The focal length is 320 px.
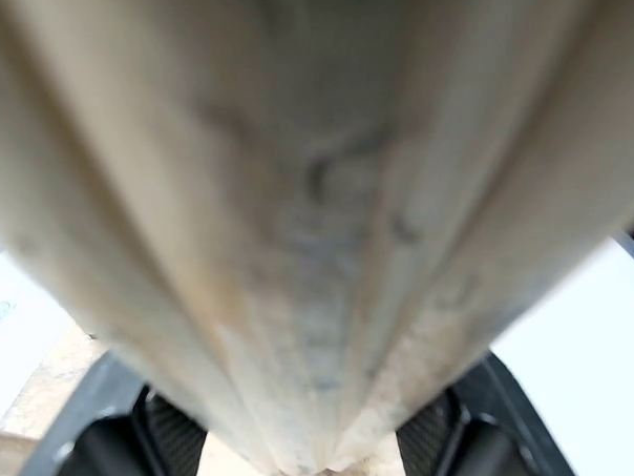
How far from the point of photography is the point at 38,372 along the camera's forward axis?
0.175 metres

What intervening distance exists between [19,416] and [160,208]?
0.664ft

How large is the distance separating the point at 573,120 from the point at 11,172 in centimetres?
6.2

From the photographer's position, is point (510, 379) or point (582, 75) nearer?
point (582, 75)

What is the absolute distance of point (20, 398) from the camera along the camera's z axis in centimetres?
16.4

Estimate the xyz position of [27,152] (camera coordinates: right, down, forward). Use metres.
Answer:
(-0.032, -0.009, 0.035)

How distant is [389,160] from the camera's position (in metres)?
0.036

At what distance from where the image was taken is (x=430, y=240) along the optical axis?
4.1 centimetres

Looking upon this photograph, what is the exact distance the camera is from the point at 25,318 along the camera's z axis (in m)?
0.255

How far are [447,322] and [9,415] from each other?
0.227 metres

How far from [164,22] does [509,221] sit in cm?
4.4

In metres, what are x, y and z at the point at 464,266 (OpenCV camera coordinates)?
(0.020, 0.004, 0.044)

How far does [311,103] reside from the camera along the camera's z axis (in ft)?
0.111

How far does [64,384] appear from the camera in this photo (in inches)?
6.44

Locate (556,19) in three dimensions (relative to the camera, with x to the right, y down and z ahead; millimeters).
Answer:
(23, -21, 31)

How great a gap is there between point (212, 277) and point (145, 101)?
0.022 meters

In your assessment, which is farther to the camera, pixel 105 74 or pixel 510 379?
pixel 510 379

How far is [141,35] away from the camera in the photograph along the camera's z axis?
0.032m

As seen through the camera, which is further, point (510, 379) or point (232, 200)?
point (510, 379)

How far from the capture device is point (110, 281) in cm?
4.2

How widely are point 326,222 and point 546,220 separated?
0.028 m
